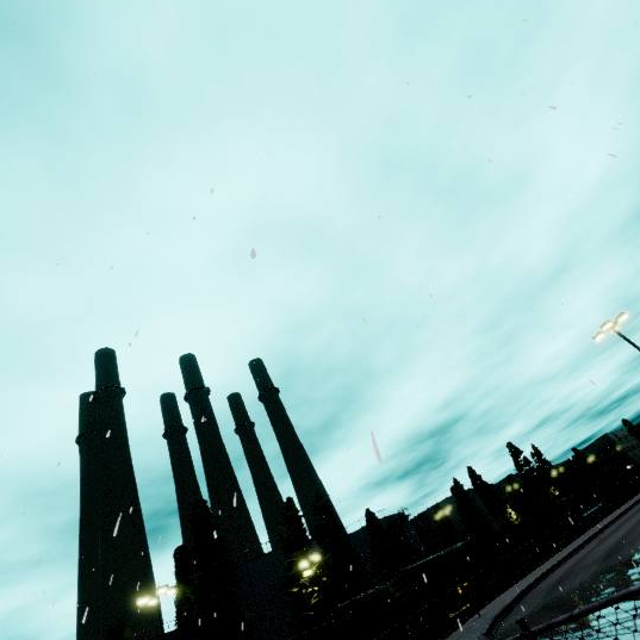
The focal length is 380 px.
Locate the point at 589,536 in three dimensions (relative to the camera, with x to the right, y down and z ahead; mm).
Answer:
(27929, 22641, 41514)

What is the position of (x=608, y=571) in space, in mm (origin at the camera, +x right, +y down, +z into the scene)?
(14455, 12683, 20126)

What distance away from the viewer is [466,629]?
26872mm

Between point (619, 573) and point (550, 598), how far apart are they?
5.82m

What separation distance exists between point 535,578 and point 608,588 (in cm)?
1880

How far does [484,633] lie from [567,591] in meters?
4.96

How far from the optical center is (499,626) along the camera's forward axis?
75.1 feet

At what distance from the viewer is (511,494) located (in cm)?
7686

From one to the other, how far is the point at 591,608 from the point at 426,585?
1491 inches

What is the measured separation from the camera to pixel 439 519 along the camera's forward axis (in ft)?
201

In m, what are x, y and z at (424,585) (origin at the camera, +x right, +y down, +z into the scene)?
(8.78, 22.64, 33.27)

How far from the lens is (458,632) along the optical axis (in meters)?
28.2

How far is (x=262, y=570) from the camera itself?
1658 inches

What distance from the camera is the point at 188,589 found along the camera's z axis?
1472 inches

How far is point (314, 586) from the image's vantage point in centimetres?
3713

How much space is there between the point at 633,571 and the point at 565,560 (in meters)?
22.5

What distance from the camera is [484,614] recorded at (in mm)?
29332

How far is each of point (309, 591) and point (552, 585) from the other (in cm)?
2129
